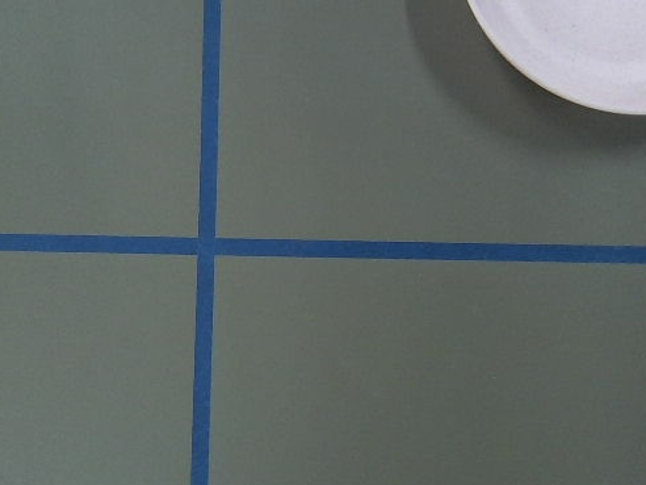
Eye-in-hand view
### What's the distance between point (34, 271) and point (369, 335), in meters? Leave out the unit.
0.198

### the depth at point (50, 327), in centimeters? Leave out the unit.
34.7

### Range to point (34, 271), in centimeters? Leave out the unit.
34.7

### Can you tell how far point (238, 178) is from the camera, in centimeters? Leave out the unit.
35.1

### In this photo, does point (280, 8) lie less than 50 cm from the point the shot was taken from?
Yep.

